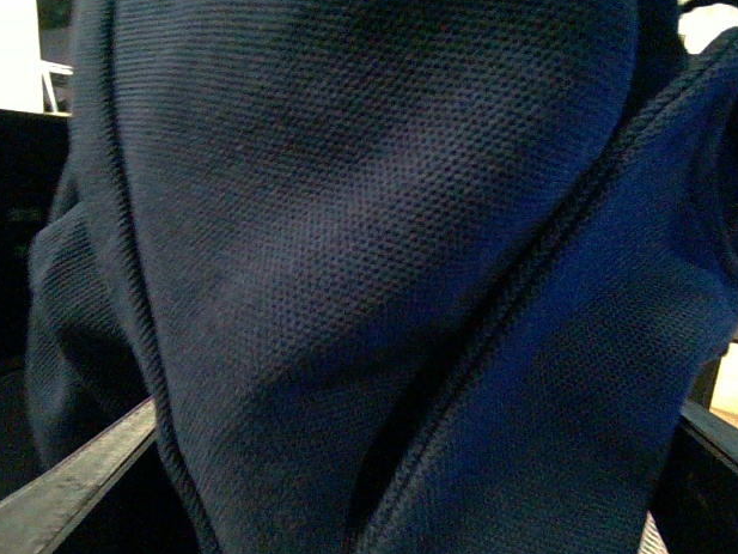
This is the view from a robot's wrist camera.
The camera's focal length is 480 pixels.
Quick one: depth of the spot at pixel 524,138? Somewhere near 5.5 cm.
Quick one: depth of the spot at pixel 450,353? Somewhere near 6.6 cm.
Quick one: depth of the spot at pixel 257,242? Somewhere near 6.1 cm.
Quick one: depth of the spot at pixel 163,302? Somewhere near 6.8 cm.
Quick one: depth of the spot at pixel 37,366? Somewhere near 10.5 cm.
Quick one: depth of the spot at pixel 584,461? Somewhere near 7.6 cm.
